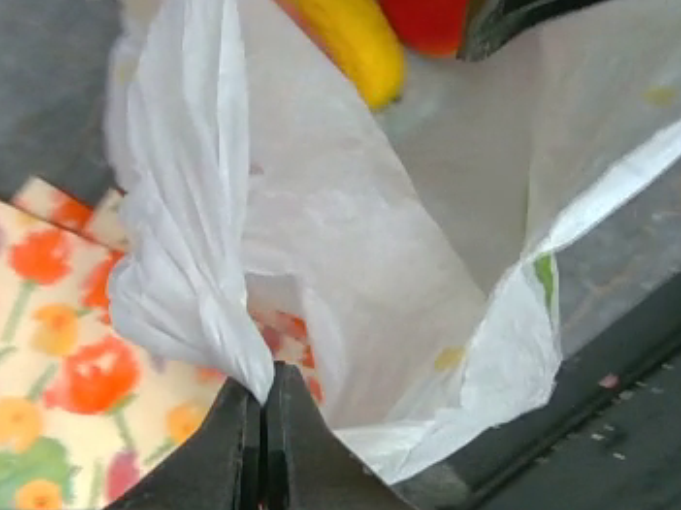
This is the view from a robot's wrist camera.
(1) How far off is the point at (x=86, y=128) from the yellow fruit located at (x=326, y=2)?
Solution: 151 mm
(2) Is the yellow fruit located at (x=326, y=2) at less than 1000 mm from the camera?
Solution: Yes
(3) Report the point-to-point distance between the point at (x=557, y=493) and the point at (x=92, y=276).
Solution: 277 mm
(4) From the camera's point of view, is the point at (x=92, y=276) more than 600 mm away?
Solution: No
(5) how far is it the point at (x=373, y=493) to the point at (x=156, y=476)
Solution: 26 mm
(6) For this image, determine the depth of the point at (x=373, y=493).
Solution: 86 mm
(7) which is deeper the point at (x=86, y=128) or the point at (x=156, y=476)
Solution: The point at (x=86, y=128)
